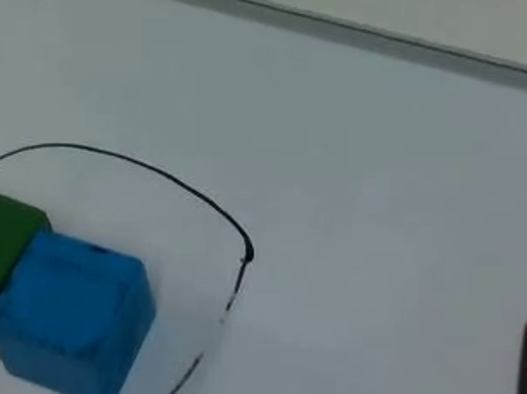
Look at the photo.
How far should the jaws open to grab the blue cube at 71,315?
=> That'd be about 65 mm.
